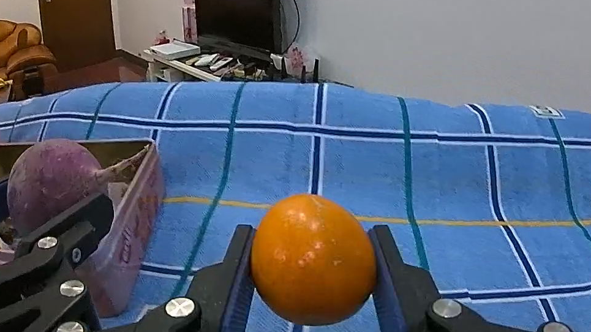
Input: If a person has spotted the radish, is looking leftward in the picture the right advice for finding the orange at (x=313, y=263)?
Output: No
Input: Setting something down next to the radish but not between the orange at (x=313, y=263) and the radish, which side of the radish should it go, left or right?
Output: Left
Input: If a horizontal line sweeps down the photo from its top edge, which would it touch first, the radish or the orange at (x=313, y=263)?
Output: The radish
